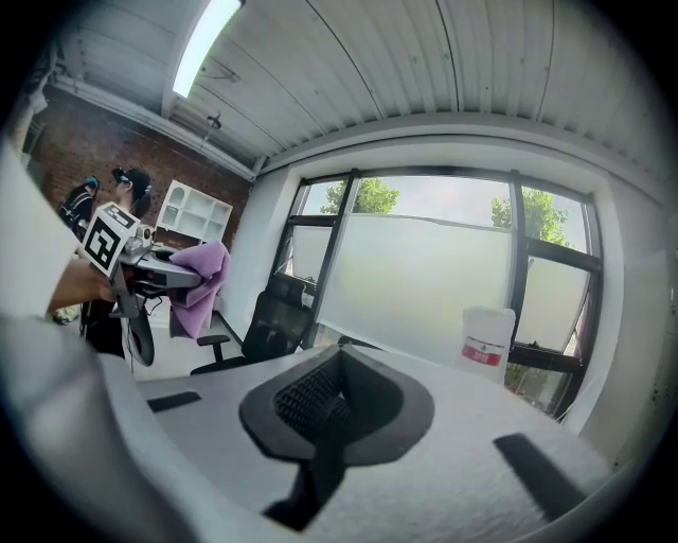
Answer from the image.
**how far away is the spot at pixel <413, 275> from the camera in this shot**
Its depth is about 1.32m.

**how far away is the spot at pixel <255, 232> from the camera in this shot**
Its depth is about 2.16m.

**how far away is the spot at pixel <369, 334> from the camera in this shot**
Its depth is about 1.43m.

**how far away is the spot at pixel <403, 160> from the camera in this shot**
Its depth is about 1.41m.

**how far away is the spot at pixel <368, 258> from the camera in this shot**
Its depth is about 1.58m.

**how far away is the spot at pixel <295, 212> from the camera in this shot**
Its depth is about 2.25m.

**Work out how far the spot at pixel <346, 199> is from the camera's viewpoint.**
1.73m, roughly.

